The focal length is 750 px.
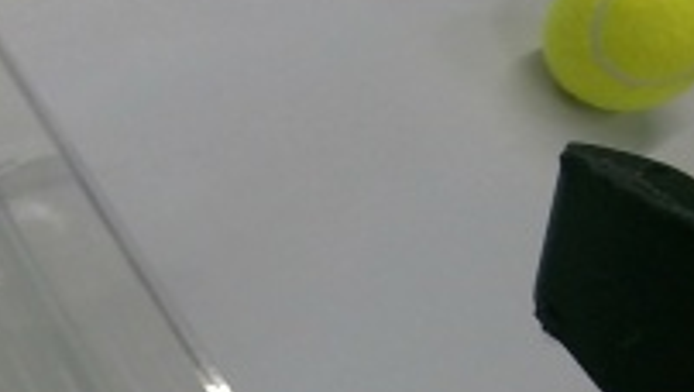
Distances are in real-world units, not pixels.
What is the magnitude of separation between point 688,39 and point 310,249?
0.17 m

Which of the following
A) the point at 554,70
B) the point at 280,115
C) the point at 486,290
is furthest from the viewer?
the point at 554,70

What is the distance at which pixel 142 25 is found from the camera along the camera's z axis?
30.5 cm

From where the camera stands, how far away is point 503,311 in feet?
0.88

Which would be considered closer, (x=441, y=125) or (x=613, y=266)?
(x=613, y=266)

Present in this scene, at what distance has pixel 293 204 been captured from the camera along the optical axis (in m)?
0.27

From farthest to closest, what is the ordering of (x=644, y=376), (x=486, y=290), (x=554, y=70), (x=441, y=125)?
(x=554, y=70) → (x=441, y=125) → (x=486, y=290) → (x=644, y=376)

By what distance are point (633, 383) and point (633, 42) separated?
0.25m

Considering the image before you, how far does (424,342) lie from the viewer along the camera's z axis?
0.25 m

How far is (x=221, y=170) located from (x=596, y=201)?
18.7 cm

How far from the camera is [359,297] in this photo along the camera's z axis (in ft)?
0.83

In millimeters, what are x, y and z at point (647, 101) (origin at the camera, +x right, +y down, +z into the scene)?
(119, -37, 332)

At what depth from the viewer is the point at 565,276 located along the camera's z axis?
10.4cm

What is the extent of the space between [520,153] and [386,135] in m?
0.06

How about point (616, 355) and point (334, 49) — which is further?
point (334, 49)

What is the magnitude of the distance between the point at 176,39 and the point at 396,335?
0.15m

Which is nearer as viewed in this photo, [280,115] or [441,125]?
[280,115]

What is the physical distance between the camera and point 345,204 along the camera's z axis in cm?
27.5

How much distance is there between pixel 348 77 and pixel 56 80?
0.391 feet

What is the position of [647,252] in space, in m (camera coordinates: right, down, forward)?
(0.033, 0.007, 0.091)

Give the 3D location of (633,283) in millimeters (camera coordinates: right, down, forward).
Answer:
(32, 10, 93)

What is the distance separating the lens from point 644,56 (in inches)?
12.35

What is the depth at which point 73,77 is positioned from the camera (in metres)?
0.28
